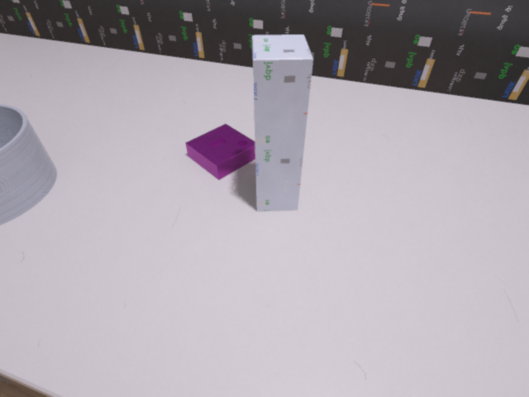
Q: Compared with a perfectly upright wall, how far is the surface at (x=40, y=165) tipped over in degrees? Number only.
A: 0
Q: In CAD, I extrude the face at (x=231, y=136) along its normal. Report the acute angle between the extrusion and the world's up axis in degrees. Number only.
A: 0
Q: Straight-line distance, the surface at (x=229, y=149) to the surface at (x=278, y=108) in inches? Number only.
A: 6
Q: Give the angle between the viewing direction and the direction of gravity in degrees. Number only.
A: 46
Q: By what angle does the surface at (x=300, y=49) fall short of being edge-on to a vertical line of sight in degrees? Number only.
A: 90
